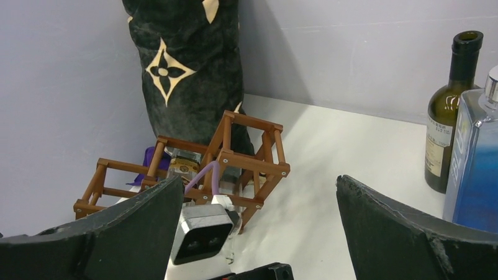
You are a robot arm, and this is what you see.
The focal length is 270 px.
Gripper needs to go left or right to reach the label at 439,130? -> Right.
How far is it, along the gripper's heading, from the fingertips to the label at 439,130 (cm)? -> 19.6 cm.
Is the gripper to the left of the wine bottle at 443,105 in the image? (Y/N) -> Y.
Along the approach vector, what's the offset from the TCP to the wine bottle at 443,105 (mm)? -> 213 mm.
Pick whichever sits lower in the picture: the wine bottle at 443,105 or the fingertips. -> The fingertips.
